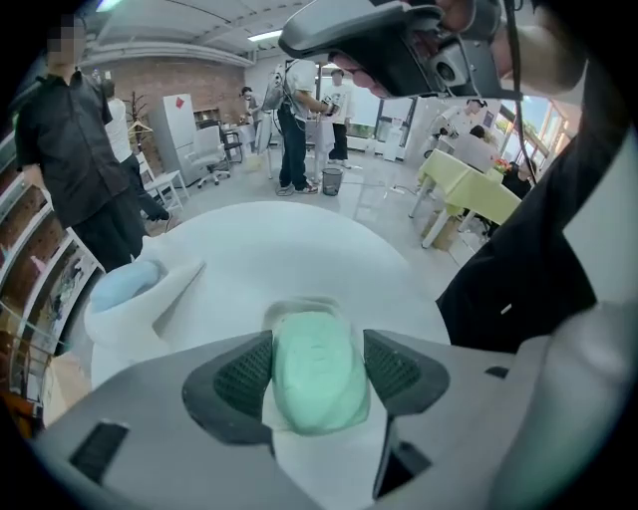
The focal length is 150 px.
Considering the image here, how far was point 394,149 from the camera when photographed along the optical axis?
3134 mm

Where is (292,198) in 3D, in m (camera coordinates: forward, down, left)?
(1.664, -0.704, 0.281)

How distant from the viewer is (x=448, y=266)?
113.5 cm

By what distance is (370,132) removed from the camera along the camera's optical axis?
3.178 metres

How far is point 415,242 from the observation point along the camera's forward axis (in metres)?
1.304

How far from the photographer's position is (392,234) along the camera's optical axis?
134.9 cm

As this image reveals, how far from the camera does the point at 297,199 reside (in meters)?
1.652

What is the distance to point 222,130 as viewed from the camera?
210.9 centimetres

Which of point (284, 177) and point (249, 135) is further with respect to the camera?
point (249, 135)

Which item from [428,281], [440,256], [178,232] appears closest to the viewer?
[178,232]

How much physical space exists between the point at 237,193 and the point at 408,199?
2.348 metres

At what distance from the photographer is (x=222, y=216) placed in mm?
258

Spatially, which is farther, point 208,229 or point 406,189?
point 406,189

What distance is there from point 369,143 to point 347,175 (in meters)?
2.130

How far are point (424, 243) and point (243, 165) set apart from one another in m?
3.167

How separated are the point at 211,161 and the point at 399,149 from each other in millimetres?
4354

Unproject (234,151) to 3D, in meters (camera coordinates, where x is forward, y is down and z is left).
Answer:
(2.836, -2.528, 1.924)
